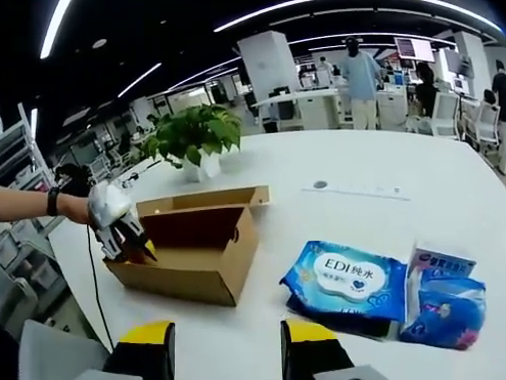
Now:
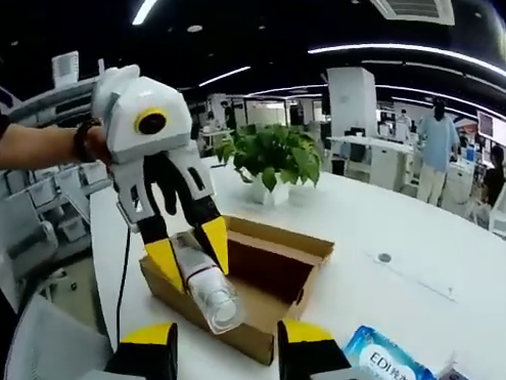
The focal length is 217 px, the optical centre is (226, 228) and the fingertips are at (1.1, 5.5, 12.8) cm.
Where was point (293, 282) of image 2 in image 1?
[230, 227]
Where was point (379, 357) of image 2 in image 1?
[335, 262]
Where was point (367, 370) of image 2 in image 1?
[325, 275]
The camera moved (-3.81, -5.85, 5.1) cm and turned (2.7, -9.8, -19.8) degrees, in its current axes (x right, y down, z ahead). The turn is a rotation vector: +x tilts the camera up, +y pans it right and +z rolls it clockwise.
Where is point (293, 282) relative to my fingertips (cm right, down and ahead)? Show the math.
In image 1: (230, 227)
Lens distortion: small
With the camera's turn undone = (230, 227) rotated by (-2.7, 9.8, 19.8) degrees = (265, 245)
Shift in y = 245 - 282 = -37 px
Pixels from centre = 245 - 228 = 17 px
Depth = (focal length × move down - pixels from centre × move ahead) / shift = (217 × (-5.85) - 17 × 5.1) / (-37) = (-1269.45 - 86.7) / (-37) = -1356.15 / (-37) = 36.7 cm
Right of the camera ≈ 12.1 cm
Down from the camera ≈ 9.6 cm
Offset = (right, down, depth) - fingertips = (12.1, 9.6, 36.7) - (1.1, 5.5, 12.8) = (11.0, 4.1, 23.9) cm
Between the fingers? no
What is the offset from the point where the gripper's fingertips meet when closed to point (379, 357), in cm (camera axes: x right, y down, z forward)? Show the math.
In image 1: (335, 262)
Lens distortion: too large to triangulate
Depth by eye ≈ 20.3 cm
Right of the camera ≈ 21.3 cm
Down from the camera ≈ 17.9 cm
Offset = (right, down, depth) - fingertips = (21.3, 17.9, 20.3) - (1.1, 5.5, 12.8) = (20.2, 12.4, 7.5) cm
Between the fingers? no
